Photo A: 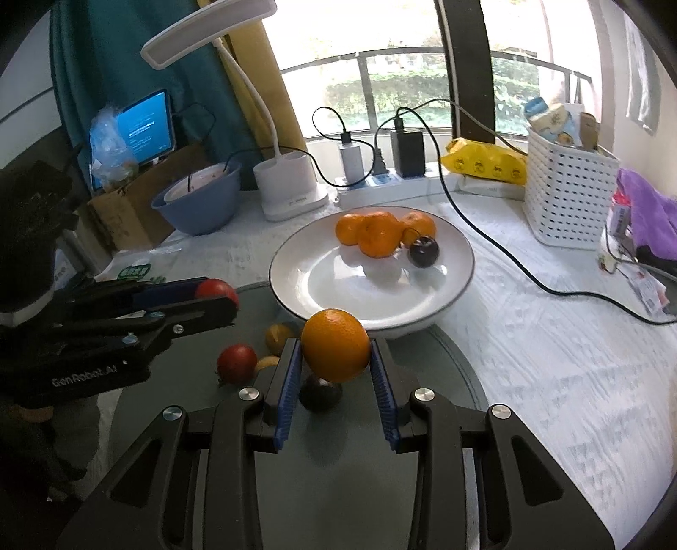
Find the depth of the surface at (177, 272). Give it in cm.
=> 31.9 centimeters
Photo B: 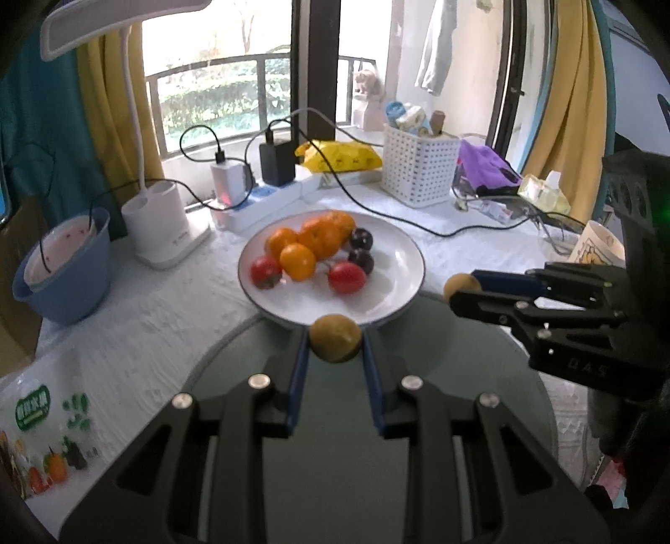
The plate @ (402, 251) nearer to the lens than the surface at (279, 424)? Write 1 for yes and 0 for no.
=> 0
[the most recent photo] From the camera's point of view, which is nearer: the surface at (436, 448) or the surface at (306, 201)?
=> the surface at (436, 448)
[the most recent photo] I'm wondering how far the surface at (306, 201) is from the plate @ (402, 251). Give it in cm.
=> 18.8 centimeters
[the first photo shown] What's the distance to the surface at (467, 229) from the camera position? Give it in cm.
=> 26.6 centimeters
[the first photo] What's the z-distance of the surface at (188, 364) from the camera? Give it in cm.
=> 19.8 centimeters
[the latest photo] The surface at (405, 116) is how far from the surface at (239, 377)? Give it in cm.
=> 37.3 centimeters
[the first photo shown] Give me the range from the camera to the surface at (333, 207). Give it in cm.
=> 36.9 centimeters
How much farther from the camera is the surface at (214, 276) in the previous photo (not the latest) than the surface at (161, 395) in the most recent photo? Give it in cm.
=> 14.1 centimeters
